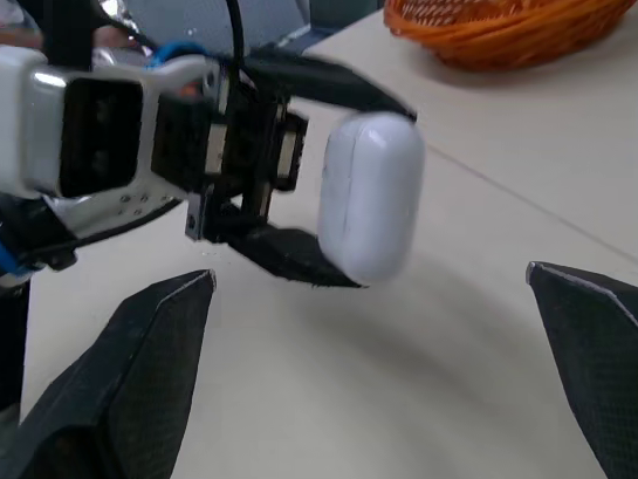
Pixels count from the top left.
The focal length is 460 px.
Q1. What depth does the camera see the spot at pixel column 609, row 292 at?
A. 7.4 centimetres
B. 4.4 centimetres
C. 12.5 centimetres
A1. A. 7.4 centimetres

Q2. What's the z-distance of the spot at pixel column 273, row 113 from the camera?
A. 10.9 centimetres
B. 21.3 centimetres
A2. B. 21.3 centimetres

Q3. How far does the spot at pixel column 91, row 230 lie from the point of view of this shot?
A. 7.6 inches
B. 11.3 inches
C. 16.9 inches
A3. B. 11.3 inches

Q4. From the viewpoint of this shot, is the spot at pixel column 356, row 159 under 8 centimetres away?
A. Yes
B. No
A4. B. No

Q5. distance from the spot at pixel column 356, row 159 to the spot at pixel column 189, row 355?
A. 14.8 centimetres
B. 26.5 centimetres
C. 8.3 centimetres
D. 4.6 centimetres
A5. C. 8.3 centimetres

